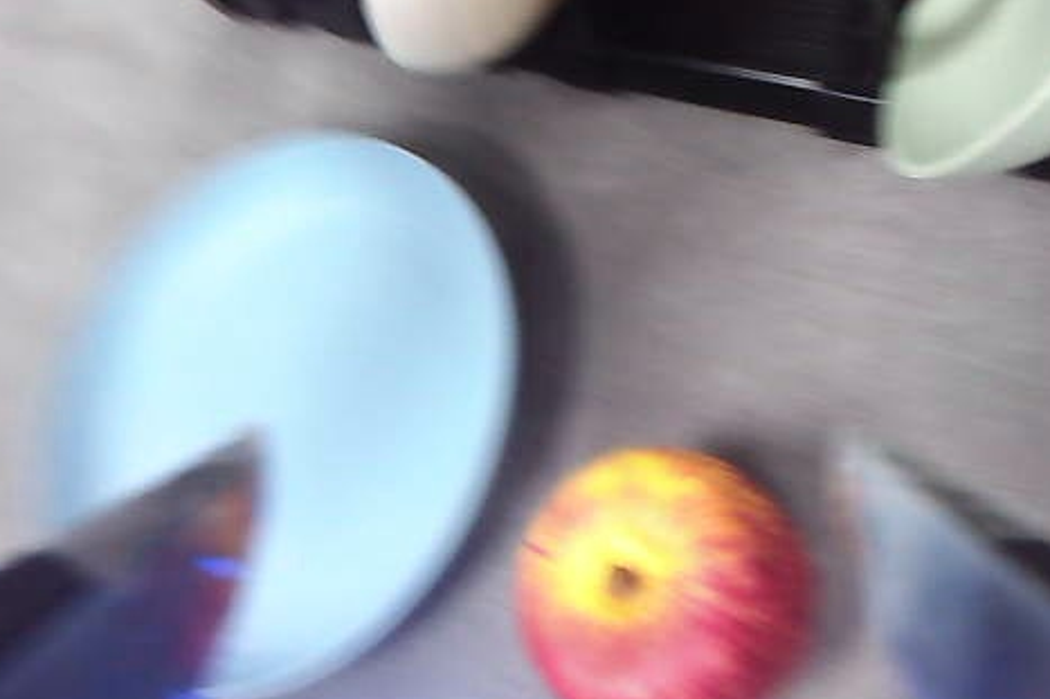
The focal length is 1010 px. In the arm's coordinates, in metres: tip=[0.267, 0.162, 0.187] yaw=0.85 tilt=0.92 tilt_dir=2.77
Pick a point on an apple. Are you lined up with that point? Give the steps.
Apple: at (664, 594)
Going straight down, the gripper lands at: (773, 599)
Error right in the picture ≈ -0.024 m
Error up in the picture ≈ 0.002 m
Picture right, in the arm's axes = (cos(yaw), sin(yaw)) = (cos(0.85), sin(0.85)) = (0.660, 0.751)
Picture up, in the arm's axes = (-sin(yaw), cos(yaw)) = (-0.751, 0.660)
Move = error right * picture right + error up * picture up = -0.024 * (0.660, 0.751) + 0.002 * (-0.751, 0.660) = (-0.017, -0.017) m
Goal = tip + move = (0.267, 0.162) + (-0.017, -0.017) = (0.250, 0.145) m
Length of the move = sqrt((-0.017)^2 + (-0.017)^2) = 0.024 m
Lined up (within 0.02 m)? 0.024 >= 0.02, so no
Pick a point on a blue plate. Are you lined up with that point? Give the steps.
Blue plate: at (279, 401)
Going straight down, the gripper lands at: (773, 599)
Error right in the picture ≈ -0.188 m
Error up in the picture ≈ 0.088 m
Picture right, in the arm's axes = (cos(yaw), sin(yaw)) = (cos(0.85), sin(0.85)) = (0.660, 0.751)
Picture up, in the arm's axes = (-sin(yaw), cos(yaw)) = (-0.751, 0.660)
Move = error right * picture right + error up * picture up = -0.188 * (0.660, 0.751) + 0.088 * (-0.751, 0.660) = (-0.190, -0.083) m
Goal = tip + move = (0.267, 0.162) + (-0.190, -0.083) = (0.077, 0.079) m
Length of the move = sqrt((-0.190)^2 + (-0.083)^2) = 0.207 m
Lined up (within 0.02 m)? 0.207 >= 0.02, so no
